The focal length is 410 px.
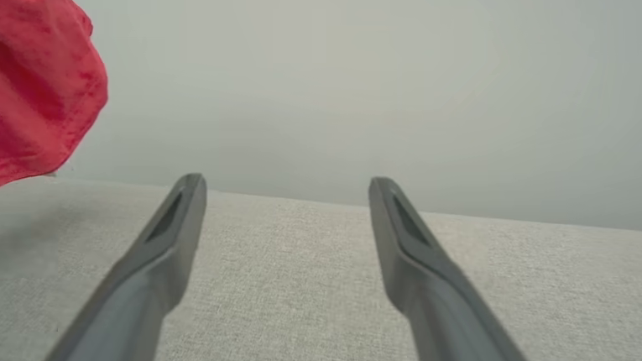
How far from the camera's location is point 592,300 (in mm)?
301

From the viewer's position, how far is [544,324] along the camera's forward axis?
0.280 metres

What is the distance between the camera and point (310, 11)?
51.0 cm

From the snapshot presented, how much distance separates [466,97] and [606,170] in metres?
0.188

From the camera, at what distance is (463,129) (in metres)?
0.546

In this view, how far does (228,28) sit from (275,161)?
20.8 cm

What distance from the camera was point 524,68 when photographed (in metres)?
0.495

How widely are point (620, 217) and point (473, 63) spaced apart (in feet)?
0.899

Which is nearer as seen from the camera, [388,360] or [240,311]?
[388,360]

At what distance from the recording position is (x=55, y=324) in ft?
0.844

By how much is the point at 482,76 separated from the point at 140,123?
515mm

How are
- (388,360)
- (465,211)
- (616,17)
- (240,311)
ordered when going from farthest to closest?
(465,211)
(616,17)
(240,311)
(388,360)

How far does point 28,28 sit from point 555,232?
442 mm

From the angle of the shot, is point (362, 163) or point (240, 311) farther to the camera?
point (362, 163)

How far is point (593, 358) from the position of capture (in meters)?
0.257

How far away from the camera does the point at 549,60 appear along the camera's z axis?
0.485 m

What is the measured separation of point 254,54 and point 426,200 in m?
0.315

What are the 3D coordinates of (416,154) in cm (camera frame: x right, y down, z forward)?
(12.8, -3.7, 57.7)

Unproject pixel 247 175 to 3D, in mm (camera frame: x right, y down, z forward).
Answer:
(-119, -9, 657)

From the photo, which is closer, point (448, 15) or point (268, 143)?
point (448, 15)

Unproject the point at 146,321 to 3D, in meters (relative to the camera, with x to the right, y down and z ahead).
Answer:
(-0.031, 0.025, 0.073)

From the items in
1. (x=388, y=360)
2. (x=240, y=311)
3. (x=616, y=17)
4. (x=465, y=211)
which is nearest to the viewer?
(x=388, y=360)

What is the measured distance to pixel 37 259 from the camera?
0.312 m
